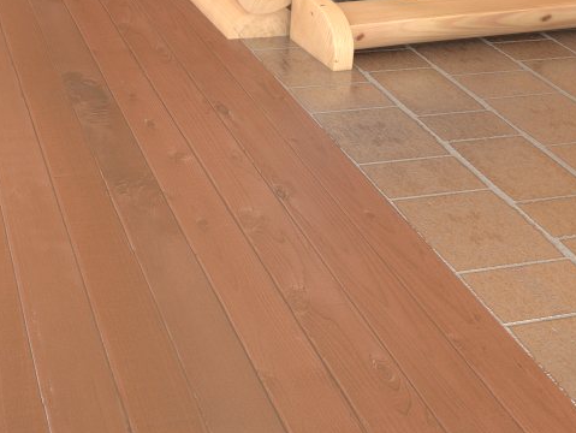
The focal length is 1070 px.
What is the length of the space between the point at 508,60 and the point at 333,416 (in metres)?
2.98

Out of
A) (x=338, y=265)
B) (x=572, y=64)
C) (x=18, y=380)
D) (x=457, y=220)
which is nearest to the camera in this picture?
(x=18, y=380)

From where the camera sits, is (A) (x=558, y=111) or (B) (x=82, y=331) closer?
(B) (x=82, y=331)

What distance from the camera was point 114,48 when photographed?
5110 millimetres

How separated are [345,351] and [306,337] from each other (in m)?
0.13

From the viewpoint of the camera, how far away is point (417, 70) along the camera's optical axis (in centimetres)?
507

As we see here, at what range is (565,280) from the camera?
342 centimetres

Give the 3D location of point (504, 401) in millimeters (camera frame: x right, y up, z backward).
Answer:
(568, -483, -2853)

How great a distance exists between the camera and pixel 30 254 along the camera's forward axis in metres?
3.37

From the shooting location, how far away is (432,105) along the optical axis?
4.68 metres

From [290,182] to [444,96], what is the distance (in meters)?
1.17

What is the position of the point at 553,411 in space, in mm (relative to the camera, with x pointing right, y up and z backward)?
(689, -505, -2825)

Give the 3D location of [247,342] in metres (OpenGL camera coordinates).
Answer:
(-0.12, -0.35, -3.02)

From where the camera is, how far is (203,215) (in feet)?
12.0

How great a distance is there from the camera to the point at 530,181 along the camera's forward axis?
13.3 ft

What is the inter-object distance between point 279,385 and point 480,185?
147cm

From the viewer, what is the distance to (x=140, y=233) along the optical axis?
3.52 metres

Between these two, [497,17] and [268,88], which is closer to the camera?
[268,88]

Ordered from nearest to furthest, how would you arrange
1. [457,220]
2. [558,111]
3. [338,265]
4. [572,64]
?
[338,265]
[457,220]
[558,111]
[572,64]

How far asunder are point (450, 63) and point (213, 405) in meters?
2.89

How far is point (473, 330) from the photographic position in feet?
10.3

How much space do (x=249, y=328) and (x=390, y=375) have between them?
43cm

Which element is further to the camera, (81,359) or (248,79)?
(248,79)
